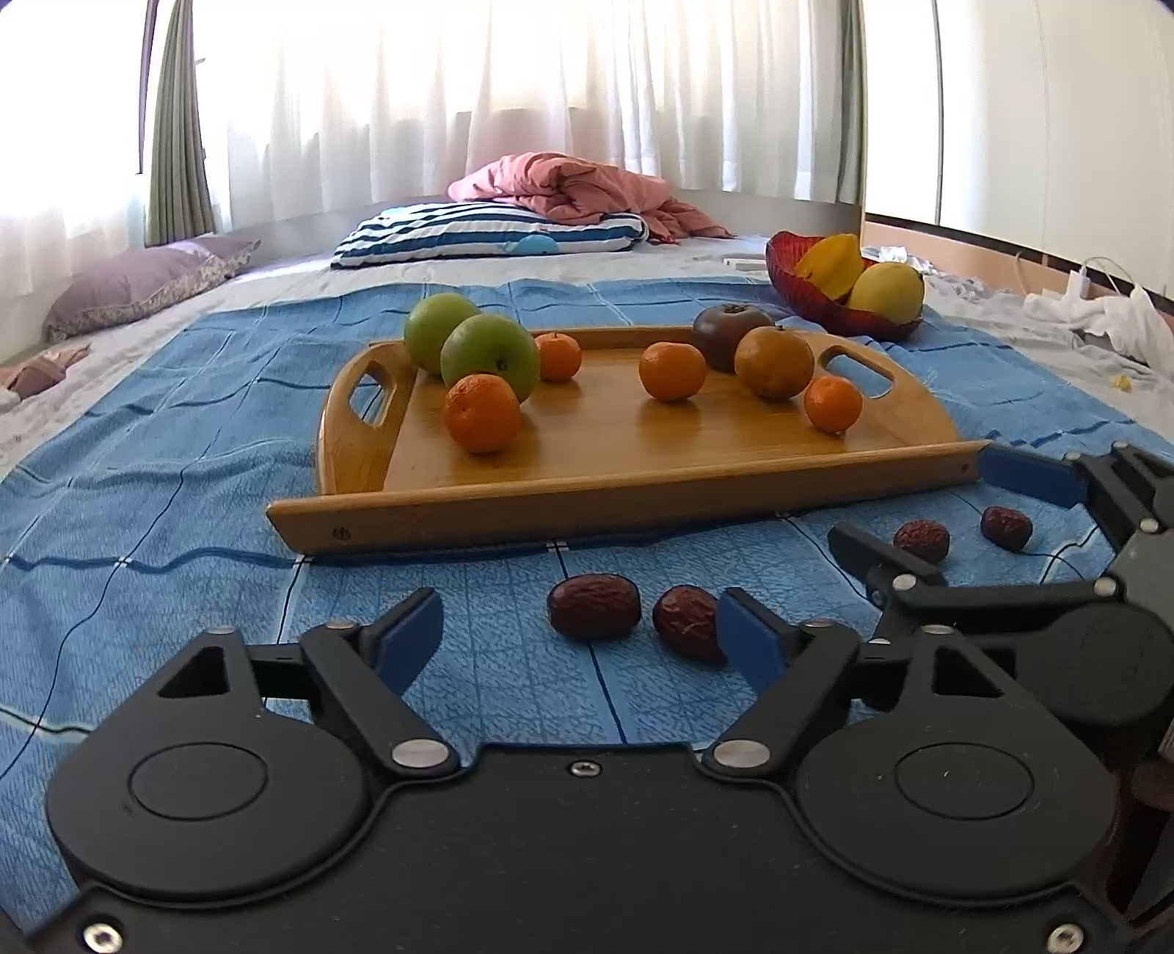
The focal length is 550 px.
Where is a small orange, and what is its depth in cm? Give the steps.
Position in the image: (483, 412)
Edges: (463, 378), (499, 449)
Size in the image = sqrt((499 - 463)**2 + (449 - 378)**2) = 80 px
Actual size ~ 4.0 cm
Depth = focal length * actual size / size in the image = 550 * 4.0 / 80 = 27.5 cm
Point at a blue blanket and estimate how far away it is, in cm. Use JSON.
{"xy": [136, 534], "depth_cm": 21.7}
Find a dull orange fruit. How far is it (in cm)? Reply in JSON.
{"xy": [833, 402], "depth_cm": 29.9}
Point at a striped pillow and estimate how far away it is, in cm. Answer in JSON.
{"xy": [434, 230], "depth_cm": 110.7}
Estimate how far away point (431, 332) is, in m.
0.362
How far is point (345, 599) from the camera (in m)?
0.189
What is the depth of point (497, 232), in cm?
110.7
